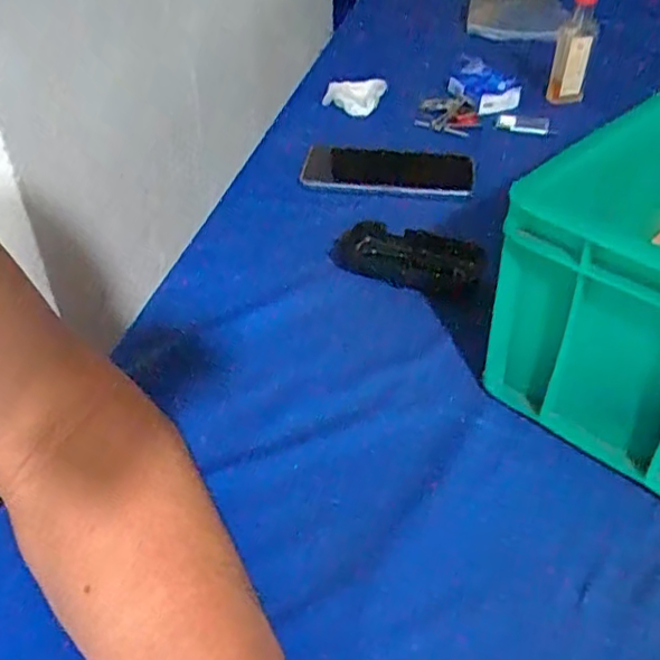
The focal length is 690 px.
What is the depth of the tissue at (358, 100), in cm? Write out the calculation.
Opposite edges: (322, 100), (383, 95)
Actual size ≈ 7.0 cm
Size in the image = √((383 − 322)² + (100 − 95)²) = 61 px
Distance from the camera = focal length × actual size / size in the image = 690 × 7.0 / 61 = 79.2 cm
